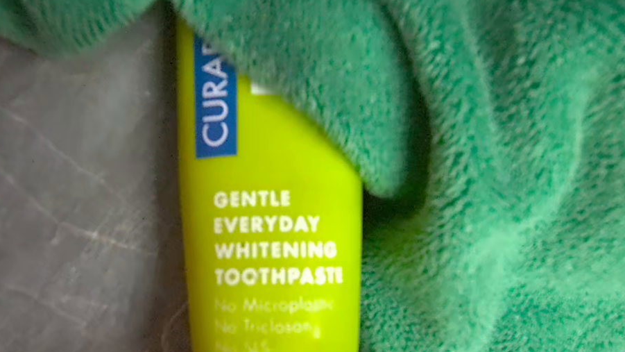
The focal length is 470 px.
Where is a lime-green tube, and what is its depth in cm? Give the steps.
Pixel: (269, 186)
Edges: (188, 293), (358, 288)
Span in the image = sqrt((358 - 188)^2 + (293 - 288)^2) = 170 px
Physical span: about 3.0 cm
Distance = focal length * physical span / span in the image = 470 * 3.0 / 170 = 8.3 cm
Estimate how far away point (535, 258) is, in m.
0.09
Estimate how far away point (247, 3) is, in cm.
7.7
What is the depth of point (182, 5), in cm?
8.0
